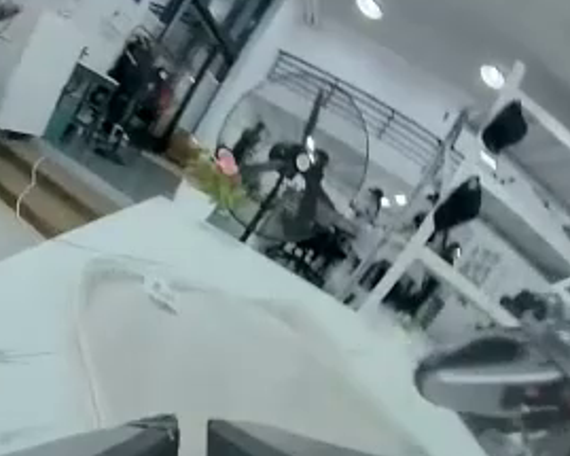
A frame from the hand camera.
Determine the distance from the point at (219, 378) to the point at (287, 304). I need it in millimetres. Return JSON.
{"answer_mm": 297}
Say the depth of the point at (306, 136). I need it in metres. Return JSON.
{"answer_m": 1.496}
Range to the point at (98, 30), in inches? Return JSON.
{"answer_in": 106.9}
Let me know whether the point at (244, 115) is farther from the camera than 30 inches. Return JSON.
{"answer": true}
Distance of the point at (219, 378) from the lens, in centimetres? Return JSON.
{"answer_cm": 22.6}
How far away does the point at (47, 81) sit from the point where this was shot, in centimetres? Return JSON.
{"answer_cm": 206.9}
